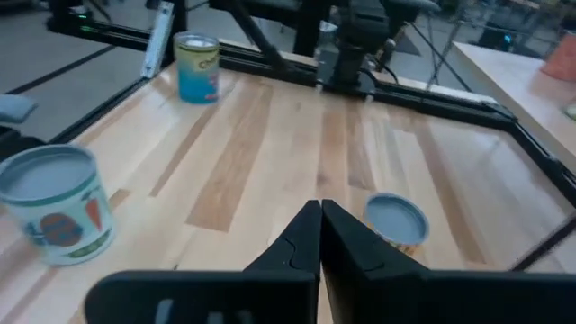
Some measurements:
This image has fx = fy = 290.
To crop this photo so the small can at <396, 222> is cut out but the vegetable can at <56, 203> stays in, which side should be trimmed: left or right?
Right.
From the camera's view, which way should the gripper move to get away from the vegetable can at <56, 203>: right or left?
Right.
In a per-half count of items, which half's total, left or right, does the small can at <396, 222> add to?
Right.
